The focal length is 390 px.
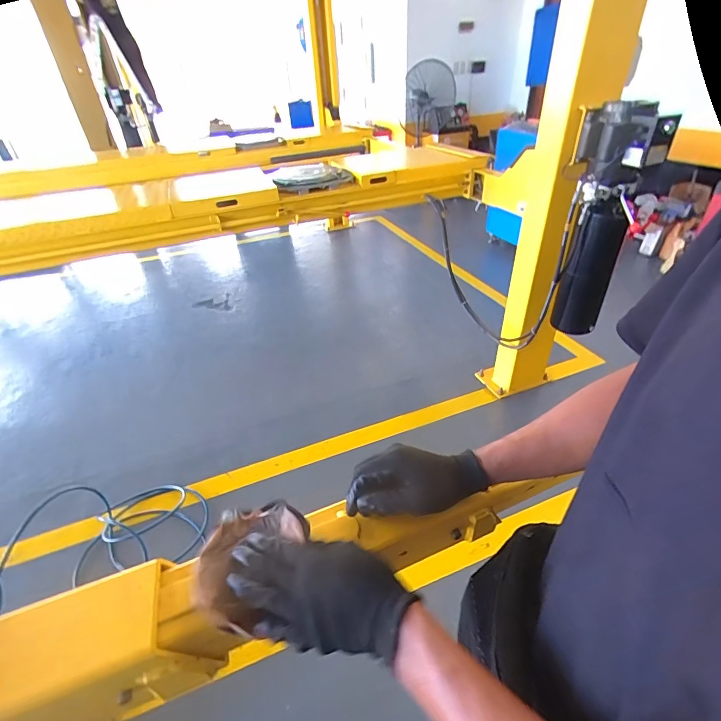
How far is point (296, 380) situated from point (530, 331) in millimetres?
1390

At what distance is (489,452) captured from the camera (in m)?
0.48

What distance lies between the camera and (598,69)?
4.565 ft

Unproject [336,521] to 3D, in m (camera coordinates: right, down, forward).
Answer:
(-0.030, 0.199, 0.488)

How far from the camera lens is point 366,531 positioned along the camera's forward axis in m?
0.48

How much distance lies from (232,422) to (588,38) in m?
2.29

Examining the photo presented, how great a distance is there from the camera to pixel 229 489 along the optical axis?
1.74m

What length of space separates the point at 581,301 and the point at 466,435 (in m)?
0.81

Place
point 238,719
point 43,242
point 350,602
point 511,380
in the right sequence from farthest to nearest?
point 511,380, point 43,242, point 238,719, point 350,602

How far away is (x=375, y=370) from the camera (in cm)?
241.0

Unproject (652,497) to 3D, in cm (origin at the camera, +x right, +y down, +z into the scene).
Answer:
(18.8, 8.8, 25.3)

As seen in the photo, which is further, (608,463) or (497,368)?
(497,368)

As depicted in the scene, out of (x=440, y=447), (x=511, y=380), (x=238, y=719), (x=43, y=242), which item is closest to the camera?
(x=238, y=719)

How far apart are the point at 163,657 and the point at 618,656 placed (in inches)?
15.74

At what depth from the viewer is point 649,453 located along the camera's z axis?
0.27 meters

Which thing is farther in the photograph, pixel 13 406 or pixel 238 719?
pixel 13 406

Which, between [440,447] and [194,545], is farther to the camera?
[440,447]

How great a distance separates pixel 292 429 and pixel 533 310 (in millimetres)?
1358

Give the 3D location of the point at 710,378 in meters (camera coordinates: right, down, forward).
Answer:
(0.203, 0.011, 0.228)

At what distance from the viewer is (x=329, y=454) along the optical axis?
6.076 feet

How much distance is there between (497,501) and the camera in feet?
1.79

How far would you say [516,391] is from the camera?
7.113 ft

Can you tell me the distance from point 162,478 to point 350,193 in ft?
5.49
